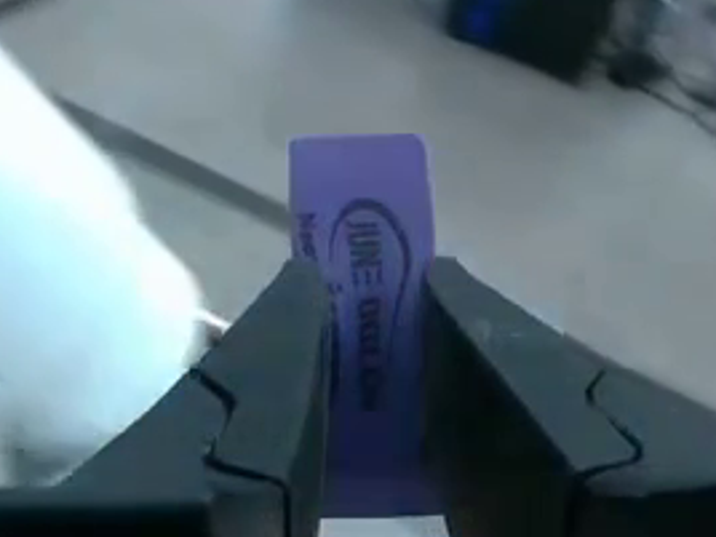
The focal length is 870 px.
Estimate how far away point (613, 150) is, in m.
2.371
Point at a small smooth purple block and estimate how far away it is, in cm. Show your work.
Position in the image: (356, 174)
Endpoints: (357, 136), (385, 515)
Apparent size = sqrt((385 - 357)**2 + (515 - 136)**2) = 380 px
True size ~ 4.8 cm
Depth = focal length * true size / apparent size = 870 * 4.8 / 380 = 11.0 cm
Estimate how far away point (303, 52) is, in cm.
251.8
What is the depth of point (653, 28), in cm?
267.8
